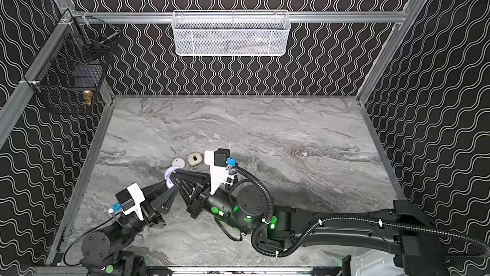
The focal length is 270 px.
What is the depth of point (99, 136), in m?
1.137
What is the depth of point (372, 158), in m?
1.024
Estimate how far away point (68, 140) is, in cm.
96.0
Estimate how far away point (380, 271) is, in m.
0.546
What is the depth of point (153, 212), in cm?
57.1
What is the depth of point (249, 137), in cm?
108.8
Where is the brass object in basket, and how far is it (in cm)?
(87, 94), 83.7 cm
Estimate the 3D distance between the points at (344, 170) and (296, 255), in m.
0.372
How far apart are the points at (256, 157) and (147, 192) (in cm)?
53.0
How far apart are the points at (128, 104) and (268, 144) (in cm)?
65.4
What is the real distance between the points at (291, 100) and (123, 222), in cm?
89.5
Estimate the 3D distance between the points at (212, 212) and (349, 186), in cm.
62.7
